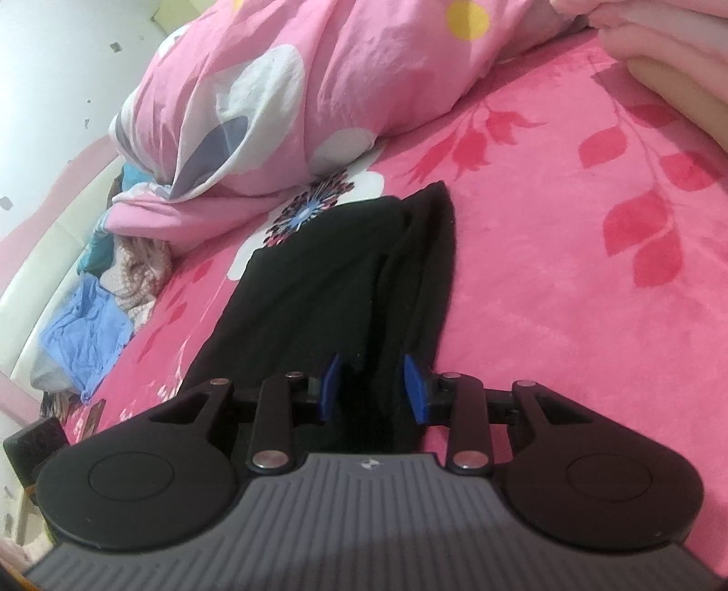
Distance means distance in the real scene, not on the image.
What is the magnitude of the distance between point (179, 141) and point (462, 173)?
1.165ft

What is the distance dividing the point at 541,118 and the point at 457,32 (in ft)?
0.471

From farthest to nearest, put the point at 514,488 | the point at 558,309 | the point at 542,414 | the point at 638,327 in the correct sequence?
the point at 558,309
the point at 638,327
the point at 542,414
the point at 514,488

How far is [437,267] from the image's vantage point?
0.668 feet

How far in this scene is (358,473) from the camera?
51 mm

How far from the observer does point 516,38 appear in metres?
0.321

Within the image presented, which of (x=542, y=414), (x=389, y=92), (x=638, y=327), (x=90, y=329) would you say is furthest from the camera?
(x=90, y=329)

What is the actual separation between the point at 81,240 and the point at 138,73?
1.249 metres

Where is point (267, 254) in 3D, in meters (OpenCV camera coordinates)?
(-0.106, -0.025, 0.336)

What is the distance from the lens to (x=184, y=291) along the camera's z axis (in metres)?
0.505

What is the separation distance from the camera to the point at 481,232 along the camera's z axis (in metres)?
0.212

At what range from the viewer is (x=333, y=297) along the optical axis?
0.224 metres

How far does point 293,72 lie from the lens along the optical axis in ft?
0.987

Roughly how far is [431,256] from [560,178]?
0.110 m

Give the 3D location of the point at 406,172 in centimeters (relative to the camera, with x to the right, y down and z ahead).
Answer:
(3.7, -10.7, 32.4)

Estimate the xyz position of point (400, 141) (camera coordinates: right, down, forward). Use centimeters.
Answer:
(3.6, -16.3, 37.5)

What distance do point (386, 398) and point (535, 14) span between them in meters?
0.471

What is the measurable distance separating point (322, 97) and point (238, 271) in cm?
24.0

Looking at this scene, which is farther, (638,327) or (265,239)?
(265,239)

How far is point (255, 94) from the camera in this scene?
32.3 centimetres

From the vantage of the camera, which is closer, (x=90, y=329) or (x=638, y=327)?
(x=638, y=327)

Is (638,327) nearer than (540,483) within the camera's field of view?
No

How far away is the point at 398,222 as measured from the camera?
250mm
